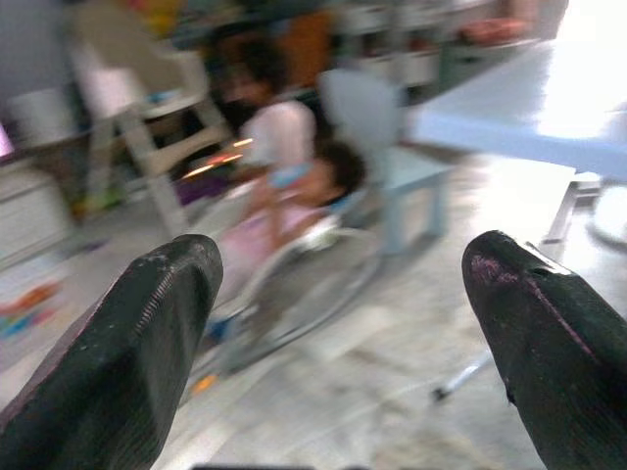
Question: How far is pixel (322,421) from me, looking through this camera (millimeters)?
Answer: 935 millimeters

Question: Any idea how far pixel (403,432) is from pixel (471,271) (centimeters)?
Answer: 93.6 centimeters

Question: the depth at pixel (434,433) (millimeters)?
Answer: 901 millimeters

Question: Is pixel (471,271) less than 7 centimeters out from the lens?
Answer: no

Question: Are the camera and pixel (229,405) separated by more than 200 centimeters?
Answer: no

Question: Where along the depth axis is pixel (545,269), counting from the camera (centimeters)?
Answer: 7.5 centimeters

